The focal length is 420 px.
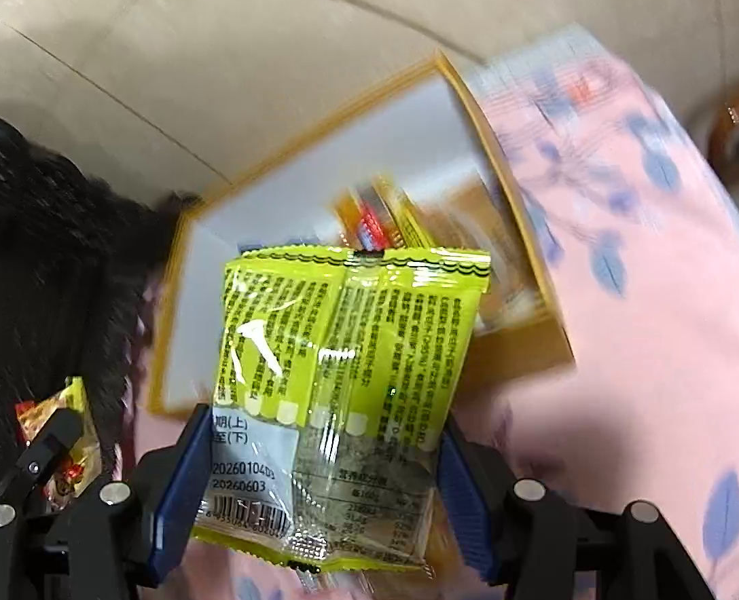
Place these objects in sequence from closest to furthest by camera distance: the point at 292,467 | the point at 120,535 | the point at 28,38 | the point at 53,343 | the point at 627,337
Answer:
the point at 120,535 < the point at 292,467 < the point at 627,337 < the point at 28,38 < the point at 53,343

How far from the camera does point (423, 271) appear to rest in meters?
0.116

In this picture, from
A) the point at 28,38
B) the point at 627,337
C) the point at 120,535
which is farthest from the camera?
the point at 28,38

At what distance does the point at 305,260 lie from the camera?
121mm

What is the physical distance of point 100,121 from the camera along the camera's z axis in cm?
43.8

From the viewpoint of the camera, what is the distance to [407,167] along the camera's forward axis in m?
0.394

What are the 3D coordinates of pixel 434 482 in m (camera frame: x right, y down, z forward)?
(0.018, 0.049, 0.104)

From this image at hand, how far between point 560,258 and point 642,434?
14.7 centimetres

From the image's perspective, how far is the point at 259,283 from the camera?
11.8 cm

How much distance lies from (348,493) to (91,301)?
0.582 m

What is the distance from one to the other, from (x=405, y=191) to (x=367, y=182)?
1.59 inches

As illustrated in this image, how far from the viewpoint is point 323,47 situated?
0.415m

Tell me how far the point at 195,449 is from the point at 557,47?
522 mm

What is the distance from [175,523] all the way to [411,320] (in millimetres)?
76

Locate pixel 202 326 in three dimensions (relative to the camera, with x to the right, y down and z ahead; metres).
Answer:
(-0.170, 0.027, 0.402)

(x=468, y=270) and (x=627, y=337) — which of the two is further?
(x=627, y=337)

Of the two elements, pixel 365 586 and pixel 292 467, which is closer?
pixel 292 467

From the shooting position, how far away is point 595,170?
0.311m

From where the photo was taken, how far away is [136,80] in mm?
402

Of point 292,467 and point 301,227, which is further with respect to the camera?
point 301,227

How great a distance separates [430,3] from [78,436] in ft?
1.640

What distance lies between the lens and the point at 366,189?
382 millimetres

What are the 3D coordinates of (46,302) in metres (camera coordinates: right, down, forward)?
(-0.445, 0.002, 0.452)
